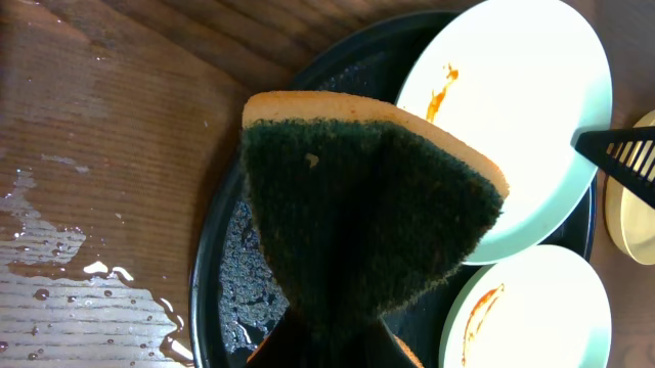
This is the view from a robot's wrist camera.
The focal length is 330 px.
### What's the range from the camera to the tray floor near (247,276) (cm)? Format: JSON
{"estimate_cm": 20}

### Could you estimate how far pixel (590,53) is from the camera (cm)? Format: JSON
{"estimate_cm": 24}

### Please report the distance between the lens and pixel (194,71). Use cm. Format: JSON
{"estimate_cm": 18}

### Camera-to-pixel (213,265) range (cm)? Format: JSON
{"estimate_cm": 18}

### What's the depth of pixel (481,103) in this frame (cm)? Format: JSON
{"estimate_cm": 24}

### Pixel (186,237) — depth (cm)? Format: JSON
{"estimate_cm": 19}

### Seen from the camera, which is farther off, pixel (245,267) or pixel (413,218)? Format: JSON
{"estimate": "pixel (245,267)"}

